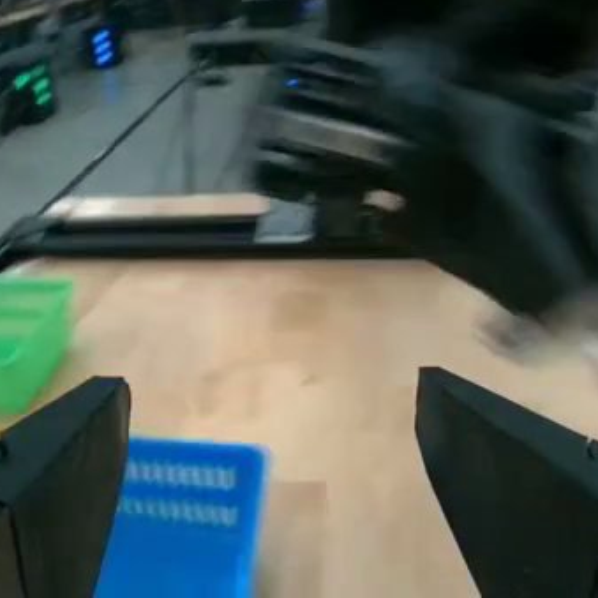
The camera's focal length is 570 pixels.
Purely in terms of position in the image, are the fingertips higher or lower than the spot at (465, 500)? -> higher
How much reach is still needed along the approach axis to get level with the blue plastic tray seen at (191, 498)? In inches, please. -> 6.1
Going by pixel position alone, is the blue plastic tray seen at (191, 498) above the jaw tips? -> no
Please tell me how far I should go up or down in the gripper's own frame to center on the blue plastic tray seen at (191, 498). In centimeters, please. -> 15.8 down
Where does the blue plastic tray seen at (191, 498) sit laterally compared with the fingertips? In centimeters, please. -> 2.5 left
